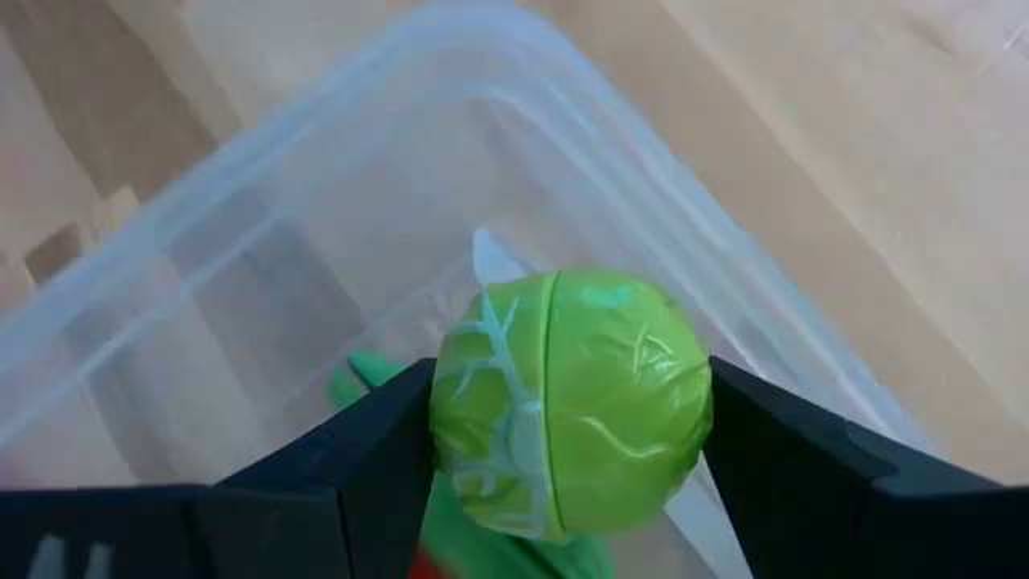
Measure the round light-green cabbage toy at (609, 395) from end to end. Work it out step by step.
Actual span ≈ 4.8 cm
Edges: (432, 433), (709, 375)
Span in the image = √((709 - 432)² + (433 - 375)²) = 283 px
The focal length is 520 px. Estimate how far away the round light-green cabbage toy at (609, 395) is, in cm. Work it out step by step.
Depth = focal length × actual span / span in the image = 520 × 4.8 / 283 = 8.8 cm
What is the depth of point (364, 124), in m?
0.167
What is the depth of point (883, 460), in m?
0.063
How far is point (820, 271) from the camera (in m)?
0.147
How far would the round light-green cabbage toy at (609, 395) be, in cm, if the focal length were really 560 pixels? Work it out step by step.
Depth = focal length × actual span / span in the image = 560 × 4.8 / 283 = 9.5 cm
